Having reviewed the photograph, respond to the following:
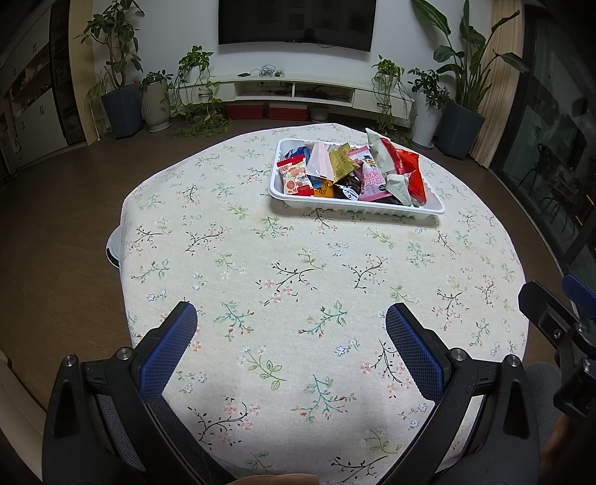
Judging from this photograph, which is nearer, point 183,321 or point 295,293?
point 183,321

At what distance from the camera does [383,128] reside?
1.687 m

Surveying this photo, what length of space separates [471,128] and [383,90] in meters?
0.940

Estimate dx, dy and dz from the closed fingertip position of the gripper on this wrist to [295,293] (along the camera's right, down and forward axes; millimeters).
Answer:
(5, 19, 99)

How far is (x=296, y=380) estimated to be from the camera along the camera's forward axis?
0.555 feet

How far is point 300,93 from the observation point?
1740mm

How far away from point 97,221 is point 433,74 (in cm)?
280.4

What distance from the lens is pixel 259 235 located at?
0.282m

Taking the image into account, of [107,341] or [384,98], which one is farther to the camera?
[384,98]

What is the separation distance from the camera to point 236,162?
1.328 feet

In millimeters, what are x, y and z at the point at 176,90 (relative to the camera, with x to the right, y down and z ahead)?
(-1034, -1359, 1566)

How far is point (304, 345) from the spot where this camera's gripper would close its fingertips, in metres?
0.086

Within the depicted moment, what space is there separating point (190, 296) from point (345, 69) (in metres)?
2.256

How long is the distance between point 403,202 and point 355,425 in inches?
11.34

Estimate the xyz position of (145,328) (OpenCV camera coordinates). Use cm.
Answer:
(-14.6, 8.8, 18.5)

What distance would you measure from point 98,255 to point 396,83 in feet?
7.990

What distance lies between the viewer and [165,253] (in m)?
0.252

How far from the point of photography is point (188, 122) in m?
1.826

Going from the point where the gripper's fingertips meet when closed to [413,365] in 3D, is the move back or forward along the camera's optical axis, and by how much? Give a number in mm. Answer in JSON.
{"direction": "back", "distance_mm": 57}

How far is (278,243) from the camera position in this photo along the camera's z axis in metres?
0.275

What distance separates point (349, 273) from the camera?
249 millimetres

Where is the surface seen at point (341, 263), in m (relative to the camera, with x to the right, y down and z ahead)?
(0.058, 0.026, 0.259)

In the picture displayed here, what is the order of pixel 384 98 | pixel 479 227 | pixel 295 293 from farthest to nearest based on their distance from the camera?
pixel 384 98 > pixel 479 227 > pixel 295 293

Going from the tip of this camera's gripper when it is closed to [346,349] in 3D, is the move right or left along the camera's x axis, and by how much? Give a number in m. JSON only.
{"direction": "right", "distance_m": 0.051}

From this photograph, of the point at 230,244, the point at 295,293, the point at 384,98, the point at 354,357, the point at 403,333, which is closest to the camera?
the point at 403,333

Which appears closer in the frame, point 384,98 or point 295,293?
point 295,293

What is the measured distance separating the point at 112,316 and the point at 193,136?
1.554 meters
